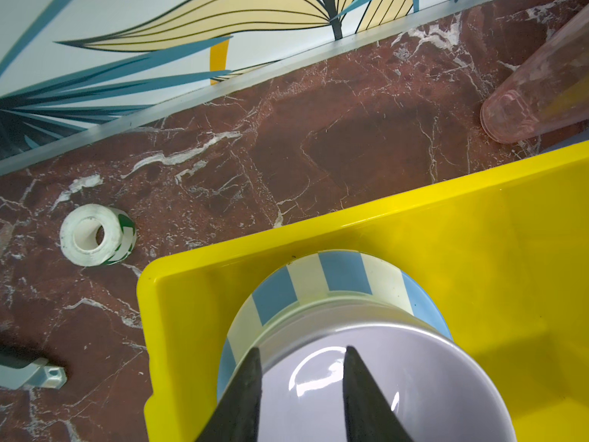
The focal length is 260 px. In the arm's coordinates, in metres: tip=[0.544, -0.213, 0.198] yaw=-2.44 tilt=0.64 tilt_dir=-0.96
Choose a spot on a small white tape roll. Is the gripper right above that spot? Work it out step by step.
Small white tape roll: at (85, 252)
Spot straight below the gripper: (296, 345)
Offset right in the picture: about -0.187 m
Offset up in the picture: about 0.042 m
Picture right, in the arm's axes = (cos(yaw), sin(yaw)) = (cos(-2.44), sin(-2.44)) = (-0.764, -0.645)
Picture up, in the arm's axes = (-sin(yaw), cos(yaw)) = (0.645, -0.764)
Move = offset right * picture right + offset up * picture up = -0.187 * (-0.764, -0.645) + 0.042 * (0.645, -0.764) = (0.170, 0.089) m
Target = tip + move = (0.544, -0.213) + (0.170, 0.089) = (0.714, -0.124) m
Length of the move = sqrt(0.170^2 + 0.089^2) = 0.192 m
Lined up (within 0.02 m)? 0.192 >= 0.02, so no
